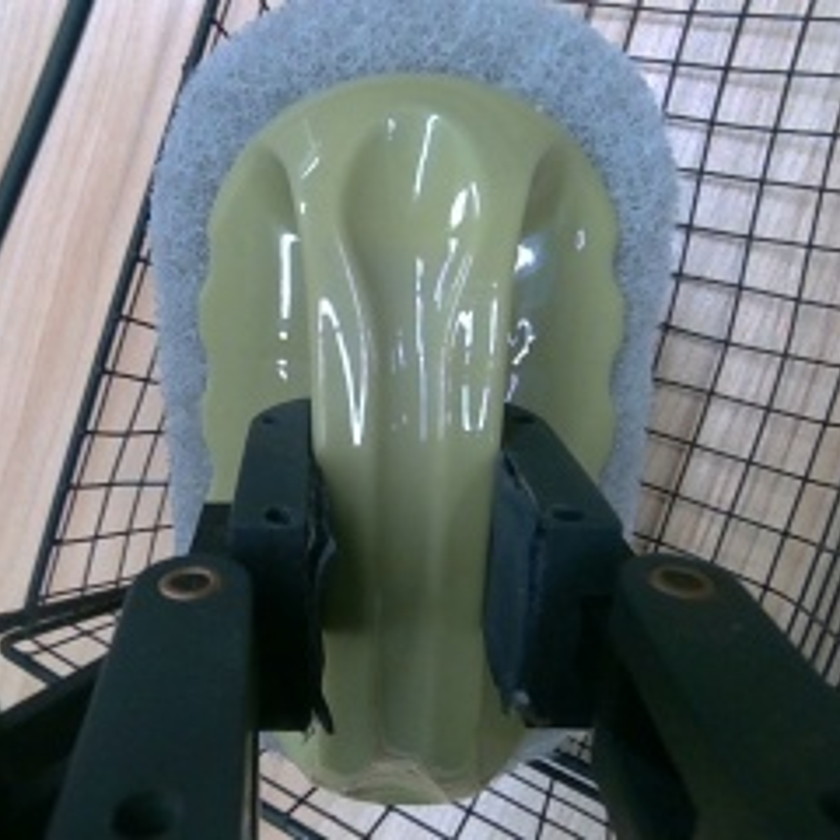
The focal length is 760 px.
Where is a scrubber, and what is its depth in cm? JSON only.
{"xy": [414, 204], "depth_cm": 8.8}
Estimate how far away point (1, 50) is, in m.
0.291
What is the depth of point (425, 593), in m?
0.091
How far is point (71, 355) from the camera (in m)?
0.267
